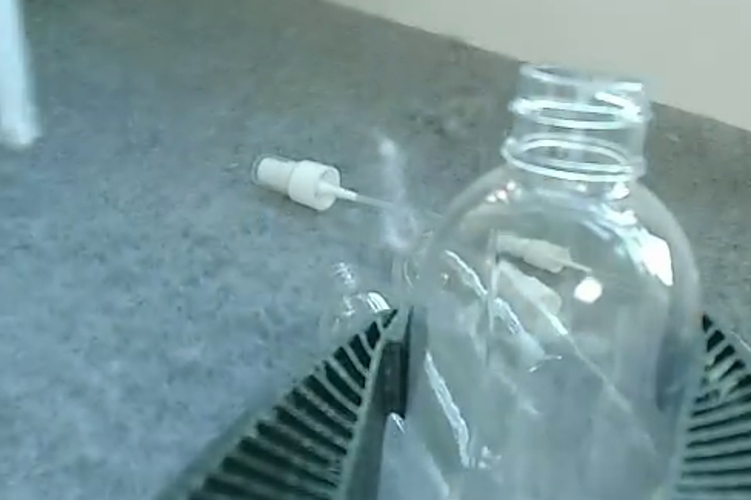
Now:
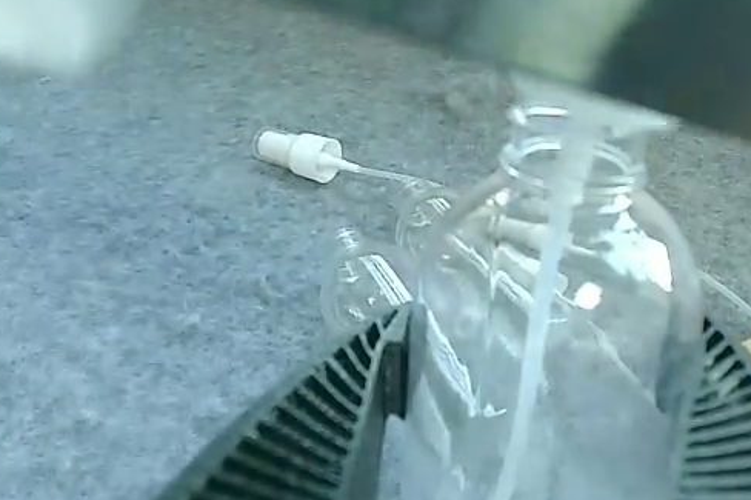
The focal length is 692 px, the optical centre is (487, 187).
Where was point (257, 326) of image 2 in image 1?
[257, 361]
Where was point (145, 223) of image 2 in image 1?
[146, 254]
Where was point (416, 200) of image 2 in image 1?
[413, 232]
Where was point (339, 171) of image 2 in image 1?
[337, 199]
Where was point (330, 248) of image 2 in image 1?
[328, 282]
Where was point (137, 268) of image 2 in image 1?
[139, 300]
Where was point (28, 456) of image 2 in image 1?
[33, 494]
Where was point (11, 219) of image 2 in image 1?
[15, 248]
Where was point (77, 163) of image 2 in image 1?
[79, 191]
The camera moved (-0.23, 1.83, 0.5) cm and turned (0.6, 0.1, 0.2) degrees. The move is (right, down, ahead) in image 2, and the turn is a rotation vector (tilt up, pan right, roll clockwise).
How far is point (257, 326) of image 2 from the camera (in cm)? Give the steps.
Same point in image 1: (257, 361)
Lens distortion: small
Without the rotation = (257, 361) rotated by (-0.6, -0.1, -0.2) degrees = (256, 370)
Disparity in y = 370 - 326 = 44 px
Pixels from centre = 370 - 187 = 183 px
Depth = (focal length · move down - pixels from centre · move ahead) / disparity = (692 · 1.83 - 183 · 0.5) / 44 = (1266.36 - 91.5) / 44 = 1174.86 / 44 = 26.7 cm
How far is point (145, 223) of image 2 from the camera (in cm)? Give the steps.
Same point in image 1: (146, 254)
Lens distortion: small
Without the rotation = (146, 254) rotated by (-0.6, -0.1, -0.2) degrees = (144, 263)
Disparity in y = 263 - 223 = 40 px
Pixels from centre = 263 - 187 = 76 px
Depth = (focal length · move down - pixels from centre · move ahead) / disparity = (692 · 1.83 - 76 · 0.5) / 40 = (1266.36 - 38) / 40 = 1228.36 / 40 = 30.7 cm
